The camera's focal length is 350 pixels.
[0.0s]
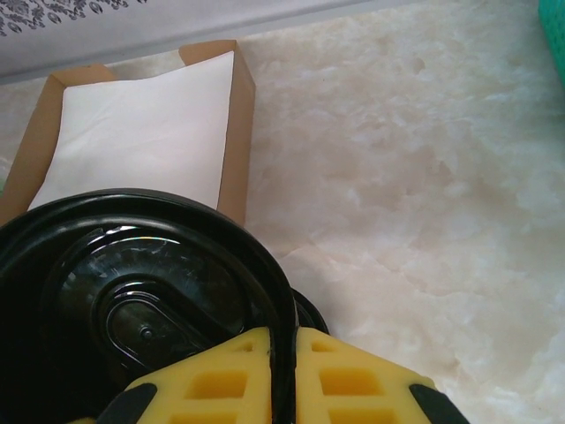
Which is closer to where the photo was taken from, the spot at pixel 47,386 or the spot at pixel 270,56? the spot at pixel 47,386
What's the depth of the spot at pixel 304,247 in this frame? 282mm
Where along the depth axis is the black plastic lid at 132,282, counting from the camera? 88mm
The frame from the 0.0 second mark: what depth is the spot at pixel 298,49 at 366mm
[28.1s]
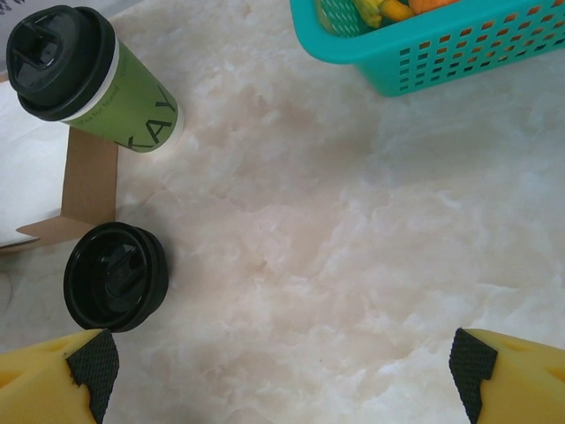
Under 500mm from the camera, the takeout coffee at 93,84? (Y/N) Y
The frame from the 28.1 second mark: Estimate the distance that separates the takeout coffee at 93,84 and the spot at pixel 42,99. 38mm
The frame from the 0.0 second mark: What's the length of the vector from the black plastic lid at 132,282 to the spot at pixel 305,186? 227mm
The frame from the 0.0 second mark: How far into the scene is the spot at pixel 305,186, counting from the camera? 303mm
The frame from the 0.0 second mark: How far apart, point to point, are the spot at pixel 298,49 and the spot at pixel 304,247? 219mm
